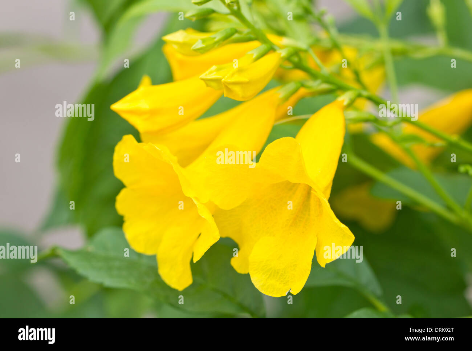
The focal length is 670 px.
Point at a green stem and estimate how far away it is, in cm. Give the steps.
Location: (402, 189)
Endpoints: (349, 158), (461, 222)
Size in the image = √((461 - 349)² + (222 - 158)²) = 129 px
Real size ≈ 2.9 cm
Distance = focal length · real size / size in the image = 670 · 2.9 / 129 = 15.1 cm
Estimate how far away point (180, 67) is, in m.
0.14
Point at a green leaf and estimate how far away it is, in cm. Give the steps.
Location: (102, 141)
Endpoints: (74, 220), (172, 20)
Size in the image = √((172 - 74)² + (220 - 20)²) = 223 px
Real size ≈ 6.1 cm
Distance = focal length · real size / size in the image = 670 · 6.1 / 223 = 18.3 cm
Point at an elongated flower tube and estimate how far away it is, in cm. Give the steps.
Location: (179, 190)
Endpoints: (136, 250), (272, 89)
Size in the image = √((272 - 136)² + (250 - 89)²) = 211 px
Real size ≈ 4.1 cm
Distance = focal length · real size / size in the image = 670 · 4.1 / 211 = 13.0 cm
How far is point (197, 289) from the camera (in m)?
0.14
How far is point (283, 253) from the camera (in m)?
0.12
